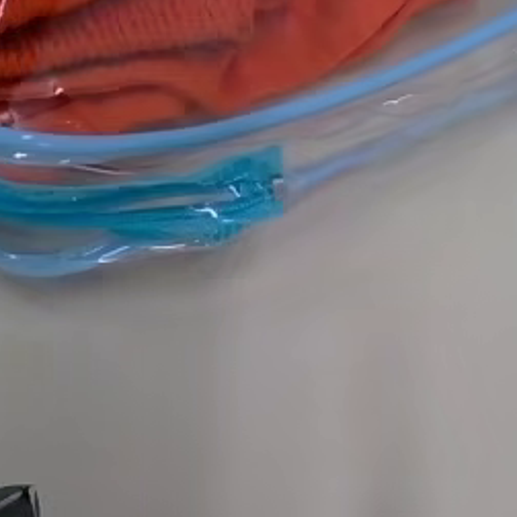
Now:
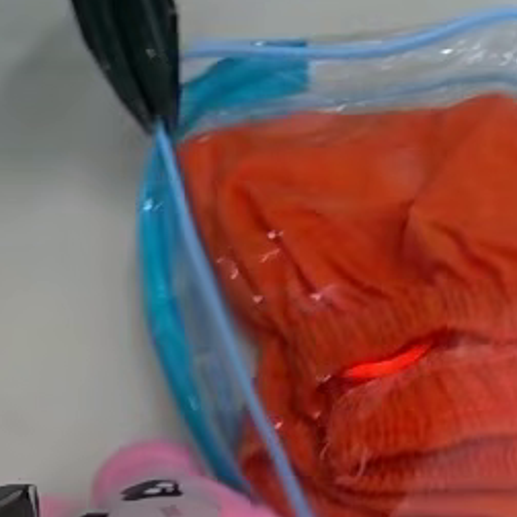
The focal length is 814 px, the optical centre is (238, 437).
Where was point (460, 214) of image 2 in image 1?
out of view
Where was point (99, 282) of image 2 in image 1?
out of view
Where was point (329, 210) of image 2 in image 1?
out of view
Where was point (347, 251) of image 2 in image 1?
out of view
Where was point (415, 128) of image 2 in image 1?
out of view
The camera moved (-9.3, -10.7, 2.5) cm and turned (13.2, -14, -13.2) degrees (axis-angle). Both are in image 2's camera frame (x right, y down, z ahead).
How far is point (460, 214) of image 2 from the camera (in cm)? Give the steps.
Match in image 1: out of view, so can't triangulate
Depth by eye ≈ 27.5 cm
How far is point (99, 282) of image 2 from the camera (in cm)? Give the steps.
Match in image 1: out of view, so can't triangulate
Depth by eye ≈ 31.2 cm
